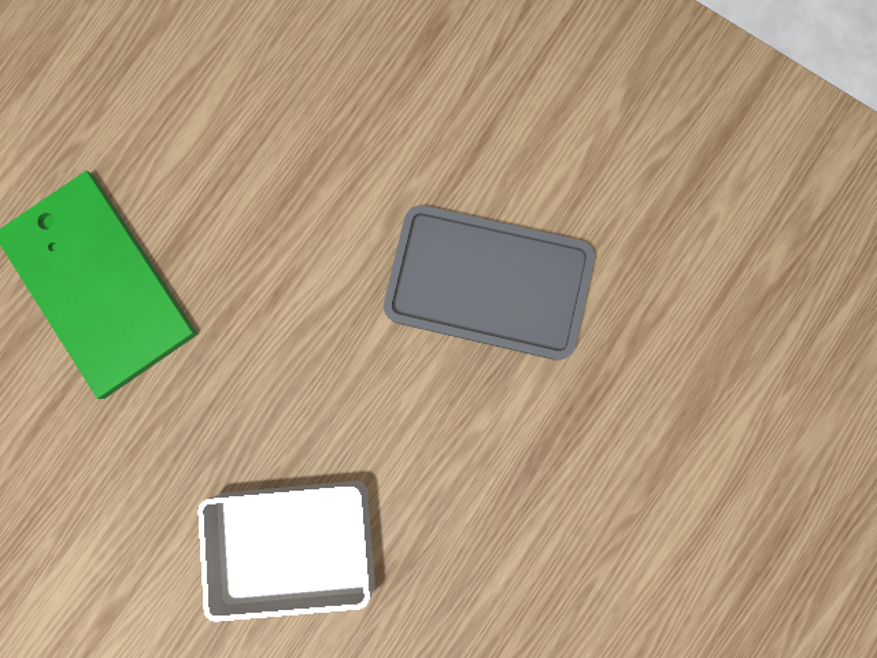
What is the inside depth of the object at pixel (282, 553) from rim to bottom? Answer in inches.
1.3 in
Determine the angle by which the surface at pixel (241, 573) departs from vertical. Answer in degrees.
90°
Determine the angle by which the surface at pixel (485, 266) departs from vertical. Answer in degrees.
90°
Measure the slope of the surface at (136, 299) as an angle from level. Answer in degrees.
0°
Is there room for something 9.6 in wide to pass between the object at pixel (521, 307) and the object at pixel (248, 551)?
No
